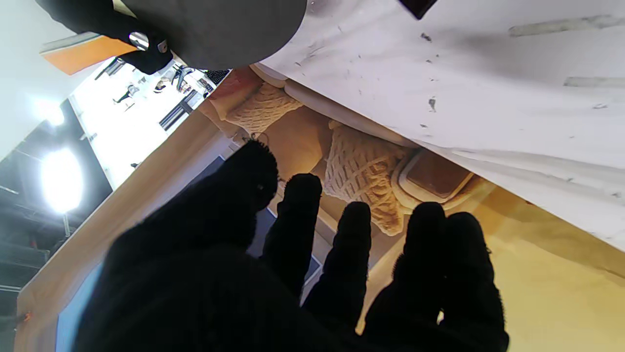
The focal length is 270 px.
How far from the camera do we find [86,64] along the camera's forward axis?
0.848ft

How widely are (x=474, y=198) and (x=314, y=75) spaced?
0.35m

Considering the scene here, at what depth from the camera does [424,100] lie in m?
0.34

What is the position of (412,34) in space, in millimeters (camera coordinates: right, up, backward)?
(102, 143, -265)

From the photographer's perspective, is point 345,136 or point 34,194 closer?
point 345,136

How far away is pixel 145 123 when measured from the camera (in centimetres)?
358.0

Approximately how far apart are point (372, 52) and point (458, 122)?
0.449 feet

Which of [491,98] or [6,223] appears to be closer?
[491,98]

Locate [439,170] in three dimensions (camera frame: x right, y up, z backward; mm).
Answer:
(229, 15, -476)

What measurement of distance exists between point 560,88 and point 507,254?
10.41 inches

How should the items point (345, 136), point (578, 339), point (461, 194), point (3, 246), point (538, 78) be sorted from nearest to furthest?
1. point (538, 78)
2. point (578, 339)
3. point (461, 194)
4. point (345, 136)
5. point (3, 246)

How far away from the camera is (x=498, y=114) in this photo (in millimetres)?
269

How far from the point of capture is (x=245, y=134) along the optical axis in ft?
2.59

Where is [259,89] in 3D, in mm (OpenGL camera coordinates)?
(-178, 308, -918)

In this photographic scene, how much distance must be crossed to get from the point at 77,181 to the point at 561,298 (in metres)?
4.86

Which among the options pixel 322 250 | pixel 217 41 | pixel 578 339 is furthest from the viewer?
pixel 322 250

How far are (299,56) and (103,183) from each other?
168.38 inches

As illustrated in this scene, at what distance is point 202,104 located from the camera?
0.92 meters

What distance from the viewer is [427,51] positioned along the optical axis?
10.65 inches

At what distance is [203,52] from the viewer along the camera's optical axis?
0.26 m

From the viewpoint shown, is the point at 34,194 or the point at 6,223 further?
the point at 34,194

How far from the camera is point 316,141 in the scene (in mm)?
657

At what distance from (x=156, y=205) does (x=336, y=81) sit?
0.65m
